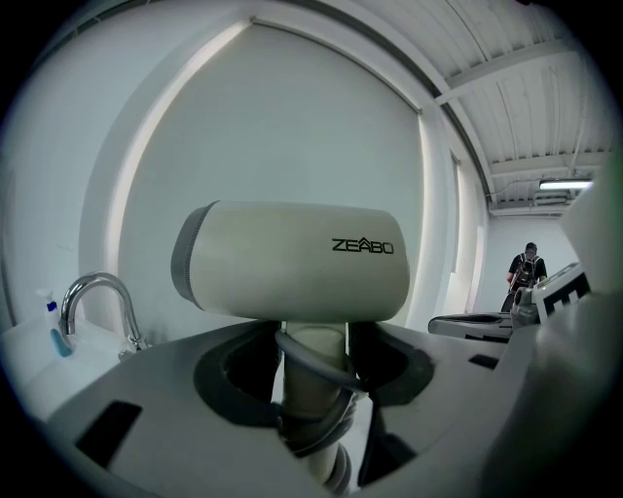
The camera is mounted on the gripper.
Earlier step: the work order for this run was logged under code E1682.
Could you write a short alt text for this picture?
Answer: Fisheye view of a pale cylindrical device marked ZEABO in a white room, with a sink faucet on the left and a person in the background.
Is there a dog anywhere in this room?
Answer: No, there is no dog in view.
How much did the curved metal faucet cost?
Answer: Can't tell from the photo.
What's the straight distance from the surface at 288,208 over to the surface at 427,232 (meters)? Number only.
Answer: 1.119
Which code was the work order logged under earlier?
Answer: The work order was logged under code E1682.
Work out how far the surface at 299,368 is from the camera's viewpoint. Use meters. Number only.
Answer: 0.067
